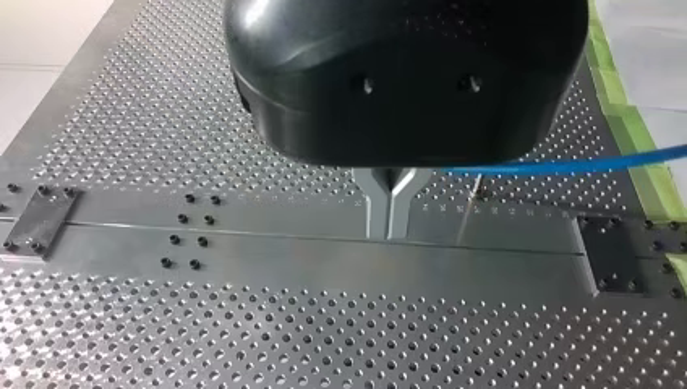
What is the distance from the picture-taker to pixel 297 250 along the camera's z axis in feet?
1.755

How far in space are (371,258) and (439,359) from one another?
0.415 ft

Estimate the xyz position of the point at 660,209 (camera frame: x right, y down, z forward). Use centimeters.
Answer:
(36.4, 0.0, 57.8)

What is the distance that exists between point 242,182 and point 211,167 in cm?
4.7

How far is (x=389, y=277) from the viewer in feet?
1.689

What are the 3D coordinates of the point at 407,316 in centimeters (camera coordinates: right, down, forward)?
(5.8, 10.6, 48.6)

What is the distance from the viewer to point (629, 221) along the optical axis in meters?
0.566

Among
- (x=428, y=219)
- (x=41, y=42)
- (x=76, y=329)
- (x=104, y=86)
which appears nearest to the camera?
(x=76, y=329)

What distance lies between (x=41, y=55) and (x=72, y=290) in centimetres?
45.9

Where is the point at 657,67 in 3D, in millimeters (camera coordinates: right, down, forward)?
(483, -224, 774)

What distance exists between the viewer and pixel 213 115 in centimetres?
67.6

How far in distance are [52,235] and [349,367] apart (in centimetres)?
35.4

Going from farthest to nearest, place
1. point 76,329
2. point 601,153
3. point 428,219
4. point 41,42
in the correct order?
1. point 41,42
2. point 601,153
3. point 428,219
4. point 76,329

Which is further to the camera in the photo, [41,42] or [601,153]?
[41,42]

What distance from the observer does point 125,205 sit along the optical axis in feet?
1.876

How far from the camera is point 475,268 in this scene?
524mm

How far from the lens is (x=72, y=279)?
20.12 inches

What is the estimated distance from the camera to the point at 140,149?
2.074 ft

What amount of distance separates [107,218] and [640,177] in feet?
2.093

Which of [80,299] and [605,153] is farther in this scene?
[605,153]

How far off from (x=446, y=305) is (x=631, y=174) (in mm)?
313

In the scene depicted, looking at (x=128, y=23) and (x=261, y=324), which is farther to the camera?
(x=128, y=23)

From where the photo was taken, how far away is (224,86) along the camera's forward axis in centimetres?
71.7
